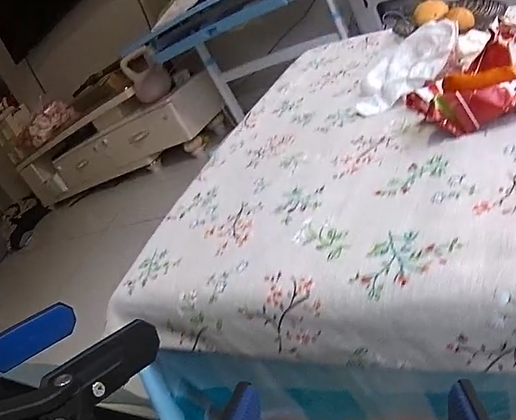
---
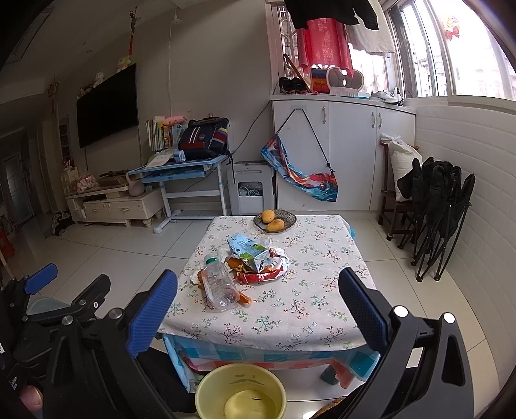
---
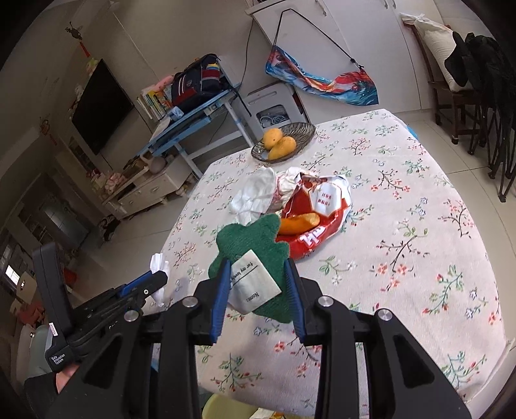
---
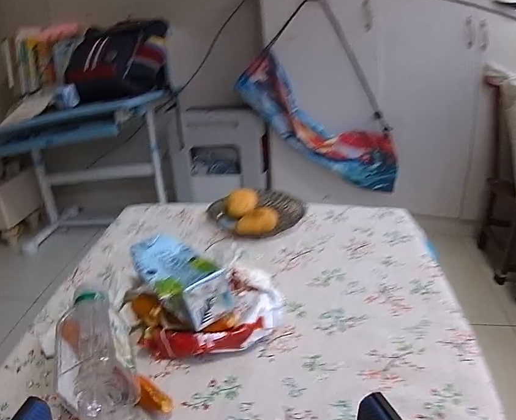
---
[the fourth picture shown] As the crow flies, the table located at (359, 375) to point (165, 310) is 18.6 cm.
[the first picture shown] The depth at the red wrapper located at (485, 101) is 25.9 cm.
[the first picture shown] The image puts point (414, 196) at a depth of 24.5 cm.
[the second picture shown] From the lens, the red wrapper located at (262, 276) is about 44.5 cm away.
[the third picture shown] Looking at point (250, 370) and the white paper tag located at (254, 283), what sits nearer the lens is the white paper tag located at (254, 283).
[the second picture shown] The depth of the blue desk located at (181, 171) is 134.0 cm.
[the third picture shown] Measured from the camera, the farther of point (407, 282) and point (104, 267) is point (104, 267).
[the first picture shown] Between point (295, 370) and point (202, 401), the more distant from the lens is point (202, 401).
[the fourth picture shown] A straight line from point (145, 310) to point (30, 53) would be 155.1 cm long.
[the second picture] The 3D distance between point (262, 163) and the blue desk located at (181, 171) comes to 63.4 cm.
